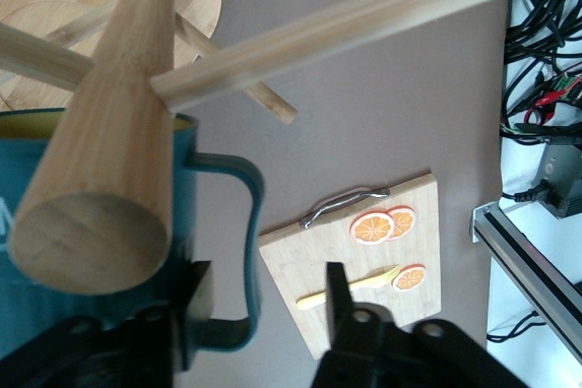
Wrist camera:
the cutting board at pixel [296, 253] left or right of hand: Right.
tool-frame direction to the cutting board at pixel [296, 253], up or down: Down.
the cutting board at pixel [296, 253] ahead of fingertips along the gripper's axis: 330 millimetres.
